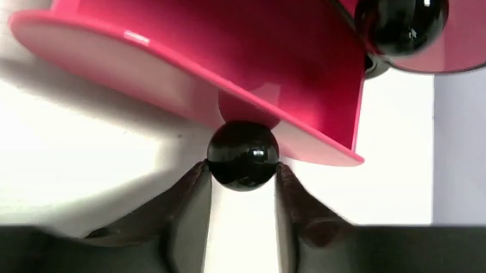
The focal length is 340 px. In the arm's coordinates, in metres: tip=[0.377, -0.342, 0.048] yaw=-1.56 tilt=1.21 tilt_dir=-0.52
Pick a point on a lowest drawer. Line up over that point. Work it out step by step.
Lowest drawer: at (201, 17)
Where the gripper would land: (242, 170)
Error right in the image ≈ -0.013 m
Error up in the image ≈ 0.068 m
Image right, in the arm's axes = (cos(yaw), sin(yaw)) = (cos(-1.56), sin(-1.56)) = (0.011, -1.000)
Image up, in the arm's axes = (-sin(yaw), cos(yaw)) = (1.000, 0.011)
Move = error right × image right + error up × image up = -0.013 × (0.011, -1.000) + 0.068 × (1.000, 0.011) = (0.068, 0.014) m
Goal = tip + move = (0.377, -0.342) + (0.068, 0.014) = (0.445, -0.328) m
Length of the move = √(0.068² + 0.014²) = 0.069 m
Lined up already (within 0.02 m)? 0.069 ≥ 0.02, so no
